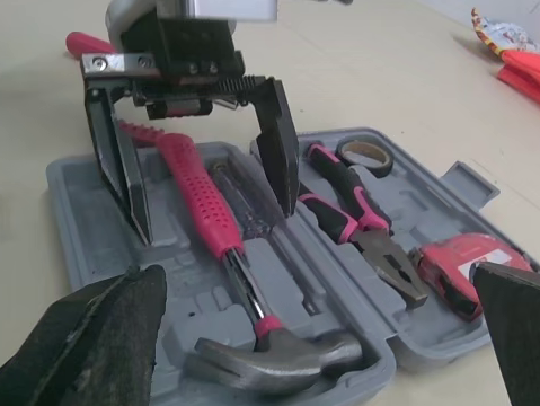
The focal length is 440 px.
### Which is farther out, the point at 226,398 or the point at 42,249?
The point at 42,249

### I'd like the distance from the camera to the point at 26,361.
About 5.9 cm

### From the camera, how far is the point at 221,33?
About 21.4 cm

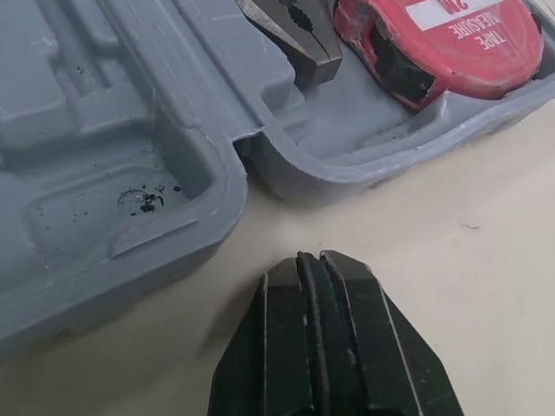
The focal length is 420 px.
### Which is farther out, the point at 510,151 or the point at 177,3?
The point at 510,151

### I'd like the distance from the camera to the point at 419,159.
About 9.4 cm

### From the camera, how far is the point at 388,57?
About 11.6 cm

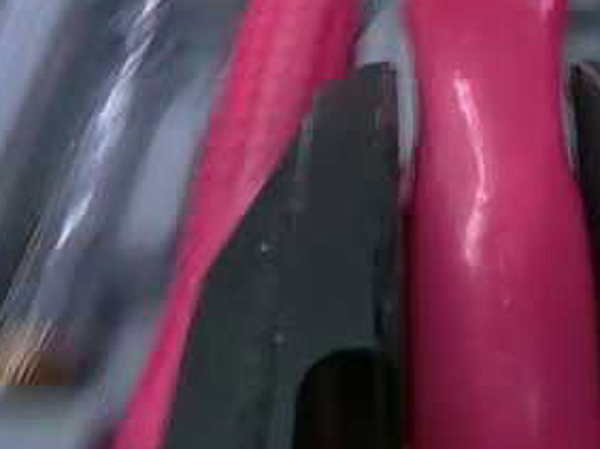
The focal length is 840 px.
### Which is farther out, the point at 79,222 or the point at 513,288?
The point at 79,222

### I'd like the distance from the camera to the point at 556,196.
About 7.6 cm

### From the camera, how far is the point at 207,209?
About 13.2 cm

